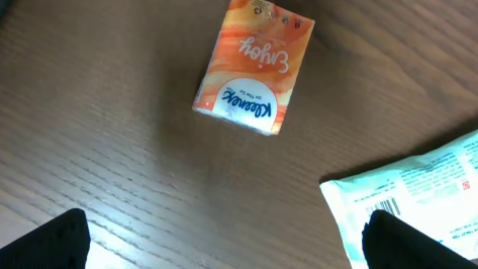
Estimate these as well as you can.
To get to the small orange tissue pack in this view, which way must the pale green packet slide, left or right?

Left.

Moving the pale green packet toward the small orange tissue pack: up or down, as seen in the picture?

Up.

